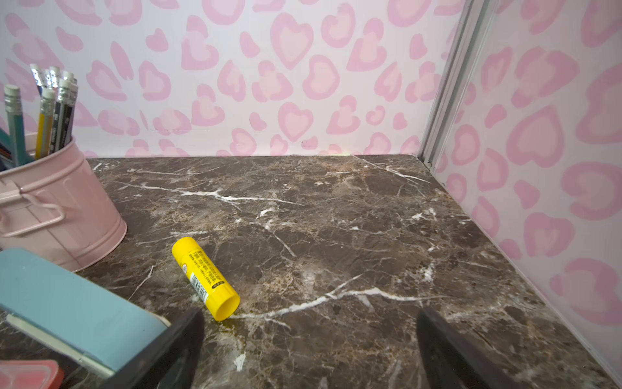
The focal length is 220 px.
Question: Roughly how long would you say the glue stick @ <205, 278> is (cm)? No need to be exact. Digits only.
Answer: 10

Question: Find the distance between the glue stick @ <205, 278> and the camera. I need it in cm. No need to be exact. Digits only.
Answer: 21

